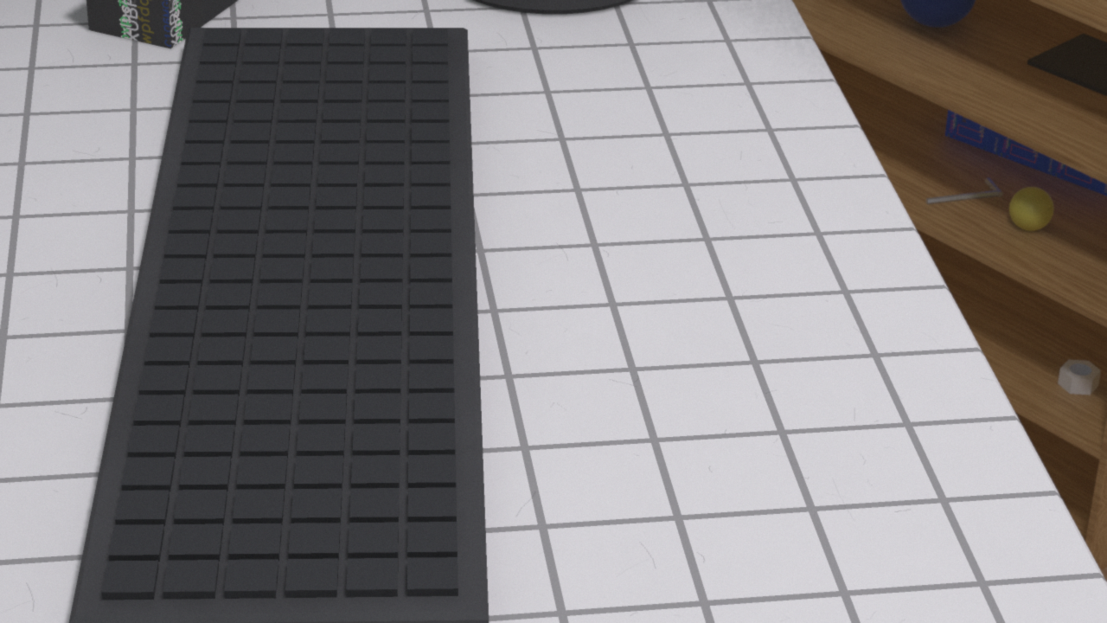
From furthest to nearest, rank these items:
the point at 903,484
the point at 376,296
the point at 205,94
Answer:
the point at 205,94, the point at 376,296, the point at 903,484

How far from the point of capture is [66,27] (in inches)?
44.60

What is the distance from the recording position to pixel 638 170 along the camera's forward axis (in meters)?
1.023

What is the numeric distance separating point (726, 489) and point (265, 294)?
0.639ft

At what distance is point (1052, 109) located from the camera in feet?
6.893

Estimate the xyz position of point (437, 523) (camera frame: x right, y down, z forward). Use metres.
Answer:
(-0.038, 0.069, 0.776)

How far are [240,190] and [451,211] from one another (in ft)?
0.282

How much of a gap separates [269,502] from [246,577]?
4.0cm

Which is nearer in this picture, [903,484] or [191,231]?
[903,484]

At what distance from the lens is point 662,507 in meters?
0.815

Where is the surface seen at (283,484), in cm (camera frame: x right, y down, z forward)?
(-9.0, 5.8, 79.4)

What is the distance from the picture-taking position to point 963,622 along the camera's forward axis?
766mm

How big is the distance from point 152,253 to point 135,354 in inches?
2.85

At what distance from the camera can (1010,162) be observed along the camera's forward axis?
90.31 inches

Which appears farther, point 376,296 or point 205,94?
point 205,94

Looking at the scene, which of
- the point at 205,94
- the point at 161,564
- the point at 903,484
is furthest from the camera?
the point at 205,94

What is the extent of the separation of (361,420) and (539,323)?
0.368ft

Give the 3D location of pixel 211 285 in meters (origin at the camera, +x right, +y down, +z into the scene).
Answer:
(-0.129, -0.010, 0.901)

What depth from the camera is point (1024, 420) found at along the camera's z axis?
93.75 inches

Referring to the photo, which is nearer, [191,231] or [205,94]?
[191,231]

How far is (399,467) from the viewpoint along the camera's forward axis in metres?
0.808

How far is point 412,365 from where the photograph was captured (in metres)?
0.857

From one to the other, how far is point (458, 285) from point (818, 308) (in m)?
0.141
